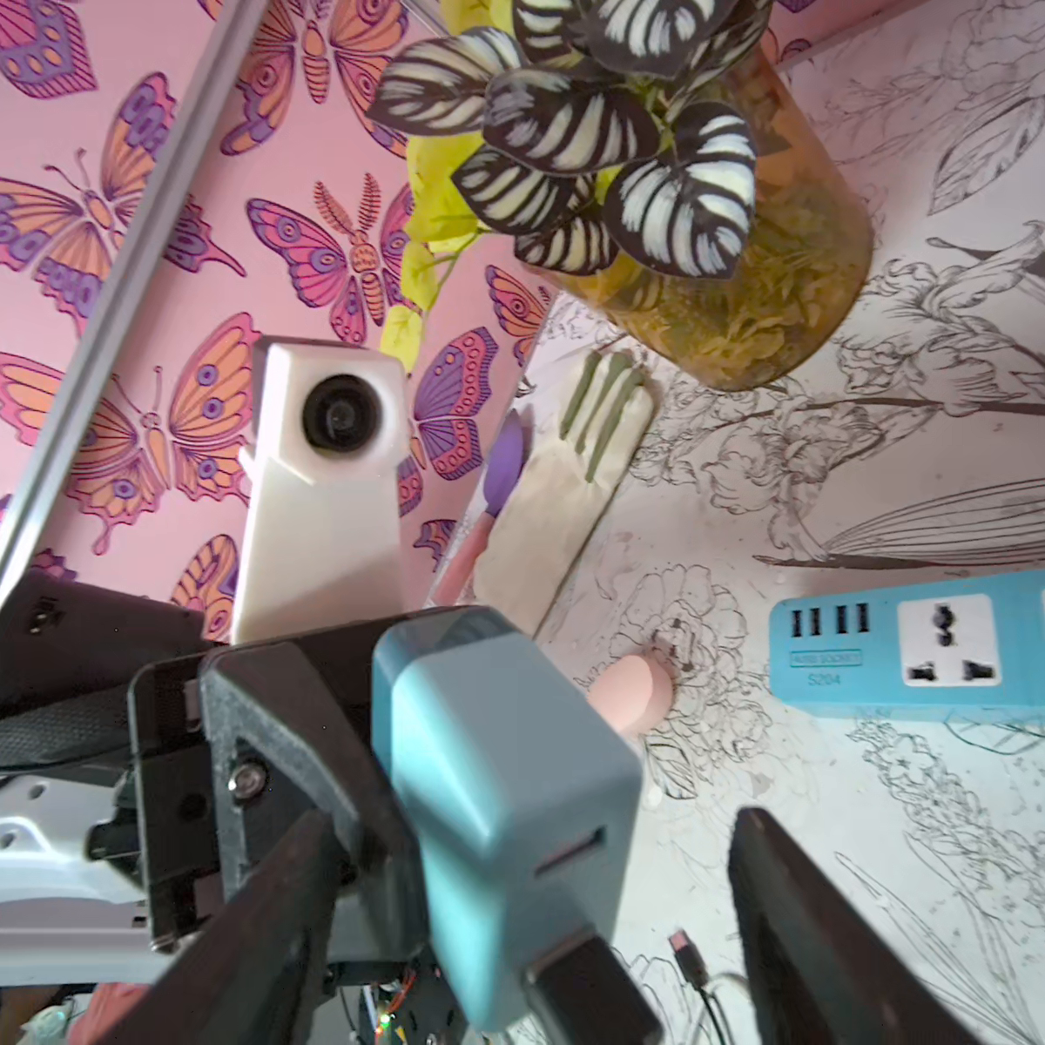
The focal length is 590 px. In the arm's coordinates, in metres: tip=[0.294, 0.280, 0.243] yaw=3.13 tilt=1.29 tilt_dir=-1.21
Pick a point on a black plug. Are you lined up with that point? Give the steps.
Black plug: pixel (579, 981)
Where the gripper would land if lowered straight down: (534, 847)
Offset right in the picture ≈ 0.003 m
Offset up in the picture ≈ -0.016 m
Picture right, in the arm's axes = (cos(yaw), sin(yaw)) = (cos(3.13), sin(3.13)) = (-1.000, 0.012)
Picture up, in the arm's axes = (-sin(yaw), cos(yaw)) = (-0.012, -1.000)
Move = offset right × picture right + offset up × picture up = 0.003 × (-1.000, 0.012) + (-0.016) × (-0.012, -1.000) = (-0.003, 0.016) m
Goal = tip + move = (0.294, 0.280) + (-0.003, 0.016) = (0.291, 0.296) m
Distance to move = √((-0.003)² + 0.016²) = 0.016 m
Lined up (within 0.02 m)? 0.016 < 0.02, so yes
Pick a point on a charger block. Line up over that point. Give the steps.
Charger block: pixel (507, 795)
Where the gripper would land if lowered straight down: (534, 847)
Offset right in the picture ≈ 0.014 m (measured in the arm's xy plane; from this camera angle, the point appears left of the landing spot)
Offset up in the picture ≈ 0.002 m
Picture right, in the arm's axes = (cos(yaw), sin(yaw)) = (cos(3.13), sin(3.13)) = (-1.000, 0.012)
Picture up, in the arm's axes = (-sin(yaw), cos(yaw)) = (-0.012, -1.000)
Move = offset right × picture right + offset up × picture up = 0.014 × (-1.000, 0.012) + 0.002 × (-0.012, -1.000) = (-0.014, -0.002) m
Goal = tip + move = (0.294, 0.280) + (-0.014, -0.002) = (0.280, 0.278) m
Distance to move = √((-0.014)² + (-0.002)²) = 0.014 m
Lined up before the move (within 0.02 m)? 0.014 < 0.02, so yes
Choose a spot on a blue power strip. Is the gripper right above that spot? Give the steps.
Blue power strip: pixel (1020, 644)
Where the gripper would land if lowered straight down: (534, 847)
Offset right in the picture ≈ 0.038 m
Offset up in the picture ≈ 0.079 m
Picture right, in the arm's axes = (cos(yaw), sin(yaw)) = (cos(3.13), sin(3.13)) = (-1.000, 0.012)
Picture up, in the arm's axes = (-sin(yaw), cos(yaw)) = (-0.012, -1.000)
Move = offset right × picture right + offset up × picture up = 0.038 × (-1.000, 0.012) + 0.079 × (-0.012, -1.000) = (-0.039, -0.079) m
Goal = tip + move = (0.294, 0.280) + (-0.039, -0.079) = (0.255, 0.201) m
Distance to move = √((-0.039)² + (-0.079)²) = 0.088 m
Lined up (within 0.02 m)? 0.088 ≥ 0.02, so no
